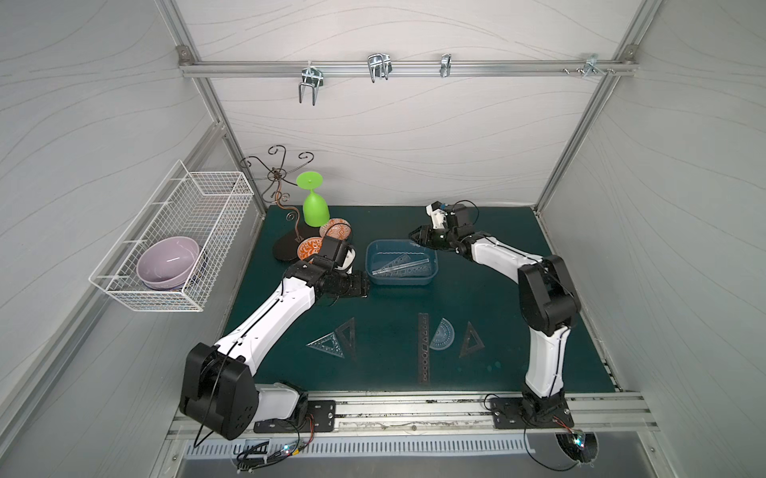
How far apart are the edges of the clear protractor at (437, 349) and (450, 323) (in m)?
0.089
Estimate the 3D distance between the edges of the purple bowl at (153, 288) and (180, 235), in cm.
11.8
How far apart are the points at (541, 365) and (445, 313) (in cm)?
35.9
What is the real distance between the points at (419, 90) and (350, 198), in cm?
49.9
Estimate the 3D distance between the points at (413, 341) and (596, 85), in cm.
95.6
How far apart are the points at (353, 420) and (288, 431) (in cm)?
16.1
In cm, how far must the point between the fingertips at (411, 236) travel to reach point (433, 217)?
10.8
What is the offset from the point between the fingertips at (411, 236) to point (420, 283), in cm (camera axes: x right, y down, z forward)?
3.1, 16.1, 3.5
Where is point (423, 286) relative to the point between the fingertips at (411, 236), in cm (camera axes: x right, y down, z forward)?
4.2, 17.3, 3.1
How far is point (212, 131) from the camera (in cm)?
90.6
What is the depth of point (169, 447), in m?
0.720
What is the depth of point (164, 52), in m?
0.744
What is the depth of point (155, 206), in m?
0.686
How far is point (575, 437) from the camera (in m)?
0.736
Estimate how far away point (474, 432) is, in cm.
73.8
